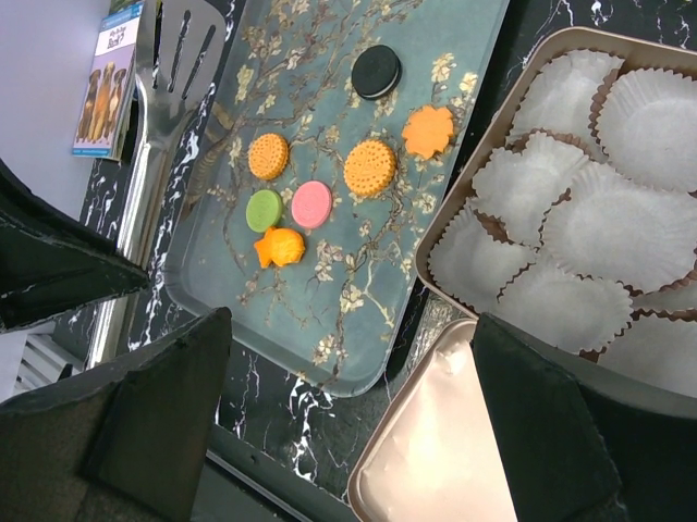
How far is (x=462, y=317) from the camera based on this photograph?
32.3cm

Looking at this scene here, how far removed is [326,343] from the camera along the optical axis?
14.96 inches

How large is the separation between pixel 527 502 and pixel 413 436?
0.24m

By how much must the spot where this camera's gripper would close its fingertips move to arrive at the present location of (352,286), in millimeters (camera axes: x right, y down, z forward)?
(1, -1, 223)

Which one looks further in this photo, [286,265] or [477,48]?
[286,265]

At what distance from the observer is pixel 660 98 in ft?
0.85

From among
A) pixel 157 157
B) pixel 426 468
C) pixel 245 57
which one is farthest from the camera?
pixel 245 57

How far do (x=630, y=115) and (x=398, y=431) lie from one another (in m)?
0.28

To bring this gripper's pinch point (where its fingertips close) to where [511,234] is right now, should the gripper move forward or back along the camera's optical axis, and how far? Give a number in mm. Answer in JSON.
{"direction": "forward", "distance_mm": 134}

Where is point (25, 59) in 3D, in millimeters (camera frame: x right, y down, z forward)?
(-477, -302, 615)

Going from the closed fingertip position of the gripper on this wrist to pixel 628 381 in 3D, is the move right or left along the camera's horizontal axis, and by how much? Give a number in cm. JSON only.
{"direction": "right", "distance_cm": 5.8}

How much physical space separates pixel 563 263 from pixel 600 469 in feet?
0.72

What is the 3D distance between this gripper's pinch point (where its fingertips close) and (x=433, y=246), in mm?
176

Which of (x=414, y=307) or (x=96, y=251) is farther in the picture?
(x=414, y=307)

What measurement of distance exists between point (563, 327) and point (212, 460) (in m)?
0.38

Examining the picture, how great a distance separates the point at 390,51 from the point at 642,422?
1.217 ft

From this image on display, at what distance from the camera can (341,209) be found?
38.7 cm

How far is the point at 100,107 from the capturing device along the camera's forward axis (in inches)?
25.07

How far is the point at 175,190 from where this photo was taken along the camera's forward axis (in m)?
0.53

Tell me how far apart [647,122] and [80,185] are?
29.47 inches

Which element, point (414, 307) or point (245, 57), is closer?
point (414, 307)

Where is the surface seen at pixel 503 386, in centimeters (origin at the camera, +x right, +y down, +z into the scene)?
(4.2, 3.4, 11.9)

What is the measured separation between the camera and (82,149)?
0.66 metres

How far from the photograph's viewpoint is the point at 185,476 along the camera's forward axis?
110mm

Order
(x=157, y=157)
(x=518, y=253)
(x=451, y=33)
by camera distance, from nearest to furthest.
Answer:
(x=157, y=157) → (x=518, y=253) → (x=451, y=33)

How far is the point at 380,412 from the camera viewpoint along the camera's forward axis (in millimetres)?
349

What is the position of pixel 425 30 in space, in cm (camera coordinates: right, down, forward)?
(6.3, -20.4, 36.6)
